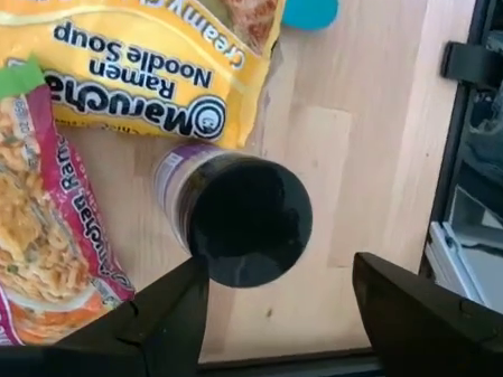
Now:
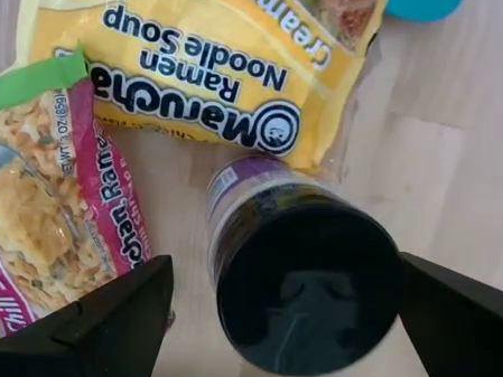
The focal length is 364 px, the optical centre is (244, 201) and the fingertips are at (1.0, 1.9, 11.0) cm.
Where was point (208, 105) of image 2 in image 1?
[151, 103]
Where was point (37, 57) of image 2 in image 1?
out of view
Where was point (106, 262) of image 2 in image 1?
[73, 244]
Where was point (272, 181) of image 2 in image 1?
[211, 156]
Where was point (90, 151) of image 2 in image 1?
[51, 147]
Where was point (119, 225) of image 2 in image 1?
[80, 212]
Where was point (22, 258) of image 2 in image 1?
out of view
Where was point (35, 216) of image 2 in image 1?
[6, 208]
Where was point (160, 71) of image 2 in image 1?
[107, 76]
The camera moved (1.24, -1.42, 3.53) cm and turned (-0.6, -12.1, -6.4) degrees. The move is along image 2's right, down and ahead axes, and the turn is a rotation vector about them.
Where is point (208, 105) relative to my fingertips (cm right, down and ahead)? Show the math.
Same point in image 1: (151, 103)
Lens distortion: small
Without the rotation = (151, 103) rotated by (0.6, 12.1, 6.4) degrees = (241, 96)
Parallax in x = 241 - 208 = 33 px
Pixels from centre = 241 - 244 = -3 px
Depth = (focal length × move right - pixels from centre × move ahead) / parallax = (364 × 1.24 - (-3) × 3.53) / 33 = (451.36 - (-10.59)) / 33 = 461.95 / 33 = 14.0 cm
Right of the camera = (x - centre x) × depth / focal length = (208 - 244) × 14.0 / 364 = -1.4 cm
Down from the camera = (y - centre y) × depth / focal length = (105 - 201) × 14.0 / 364 = -3.7 cm
From the fingertips = (right, down, depth) - fingertips = (-1.4, -3.7, 14.0) - (1.0, 1.9, 11.0) = (-2.4, -5.6, 3.0) cm
Is that point where the fingertips would close? no
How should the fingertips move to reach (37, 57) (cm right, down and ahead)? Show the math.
Same point in image 1: out of view, so can't triangulate
Depth ≈ 14.4 cm
Right of the camera ≈ -8.3 cm
Down from the camera ≈ -5.8 cm
From the fingertips = (right, down, depth) - fingertips = (-8.3, -5.8, 14.4) - (1.0, 1.9, 11.0) = (-9.3, -7.7, 3.4) cm
Is that point where the fingertips would close? no
